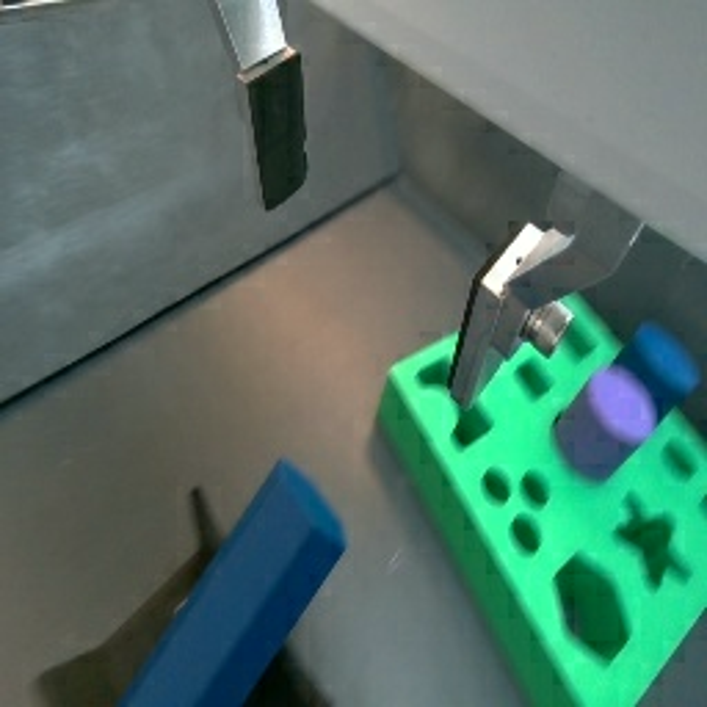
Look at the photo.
Prompt: Pixel (357,307) vs pixel (37,443): is the first one farther from the camera?
Response: yes

Prompt: Pixel (131,31) vs pixel (550,581): is the first one farther from the camera?
Response: yes

Prompt: Pixel (31,614) vs pixel (150,401): is the first one farther from the camera?
Response: no

Prompt: distance from camera to pixel (437,487)? Report lengths in centimetres.
Response: 33.7 cm

Prompt: Distance, pixel (437,487) to pixel (550,581)? Report lengths in centimetres.
Response: 9.0 cm

